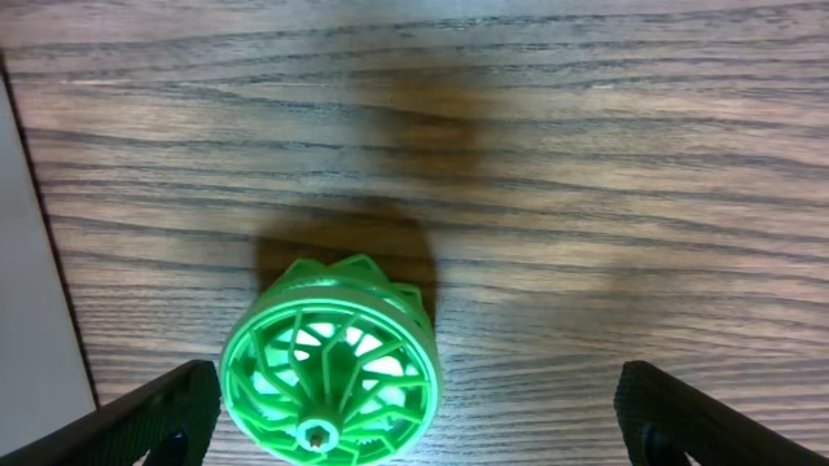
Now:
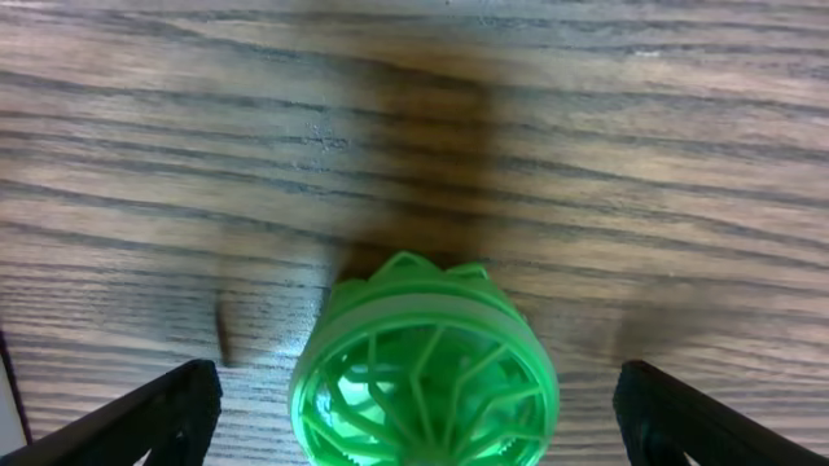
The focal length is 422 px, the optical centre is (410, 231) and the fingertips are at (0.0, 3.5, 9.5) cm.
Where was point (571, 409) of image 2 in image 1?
[564, 388]
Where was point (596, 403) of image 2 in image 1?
[586, 382]
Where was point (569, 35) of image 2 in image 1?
[535, 76]
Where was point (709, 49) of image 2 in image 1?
[653, 80]
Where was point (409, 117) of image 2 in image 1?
[409, 149]
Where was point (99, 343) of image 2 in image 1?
[161, 349]
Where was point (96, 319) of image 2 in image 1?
[159, 329]
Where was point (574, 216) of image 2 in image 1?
[553, 223]
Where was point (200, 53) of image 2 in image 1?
[238, 110]
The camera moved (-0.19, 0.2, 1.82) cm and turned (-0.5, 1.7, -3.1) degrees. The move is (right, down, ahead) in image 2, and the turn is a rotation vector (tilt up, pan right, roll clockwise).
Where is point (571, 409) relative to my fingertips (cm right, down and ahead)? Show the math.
Same point in image 1: (564, 388)
Lens distortion: small
Corrected for the turn = (564, 388) rotated by (0.5, -1.7, 3.1) degrees = (541, 390)
Shift in x = 541 - 571 = -30 px
Pixels from centre = 541 - 410 = 131 px
Depth = (focal length × move right - pixels from centre × move ahead) / shift = (422 × (-0.19) - 131 × 1.82) / (-30) = (-80.18 - 238.42) / (-30) = -318.6 / (-30) = 10.6 cm
Right of the camera = (x - centre x) × depth / focal length = (571 - 410) × 10.6 / 422 = 4.0 cm
Down from the camera = (y - centre y) × depth / focal length = (409 - 231) × 10.6 / 422 = 4.5 cm
Offset = (right, down, depth) - fingertips = (4.0, 4.5, 10.6) - (0.0, 3.5, 9.5) = (4.0, 1.0, 1.1) cm
Between the fingers? maybe
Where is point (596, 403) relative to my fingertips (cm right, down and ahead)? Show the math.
Same point in image 1: (586, 382)
Lens distortion: small
Corrected for the turn = (586, 382) rotated by (0.5, -1.7, 3.1) degrees = (563, 385)
Shift in x = 563 - 596 = -33 px
Pixels from centre = 563 - 410 = 153 px
Depth = (focal length × move right - pixels from centre × move ahead) / shift = (422 × (-0.19) - 153 × 1.82) / (-33) = (-80.18 - 278.46) / (-33) = -358.64 / (-33) = 10.9 cm
Right of the camera = (x - centre x) × depth / focal length = (596 - 410) × 10.9 / 422 = 4.8 cm
Down from the camera = (y - centre y) × depth / focal length = (403 - 231) × 10.9 / 422 = 4.4 cm
Offset = (right, down, depth) - fingertips = (4.8, 4.4, 10.9) - (0.0, 3.5, 9.5) = (4.8, 0.9, 1.4) cm
Between the fingers? maybe
